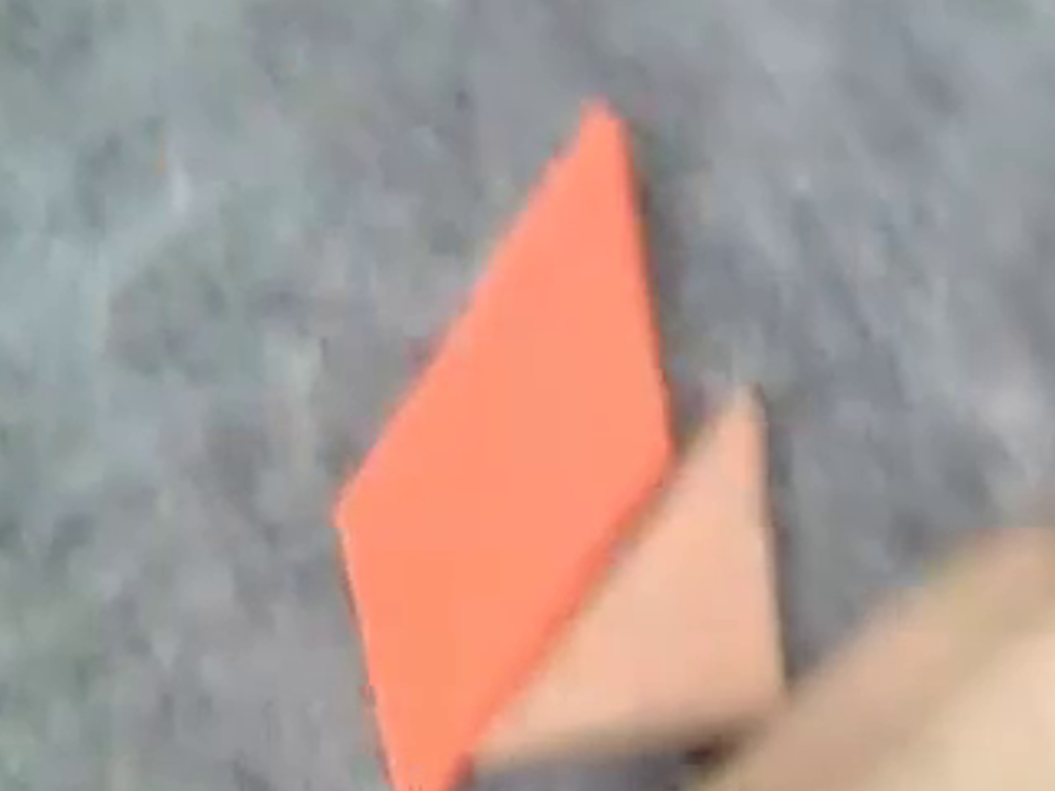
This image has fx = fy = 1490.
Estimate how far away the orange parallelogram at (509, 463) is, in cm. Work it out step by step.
Real size ≈ 2.7 cm
Endpoints: (404, 396), (624, 536)
Size in pixels = √((624 - 404)² + (536 - 396)²) = 261 px
Depth = focal length · real size / size in pixels = 1490 · 2.7 / 261 = 15.4 cm
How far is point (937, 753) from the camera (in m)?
0.17
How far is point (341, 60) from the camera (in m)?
0.16
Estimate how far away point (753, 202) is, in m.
0.16
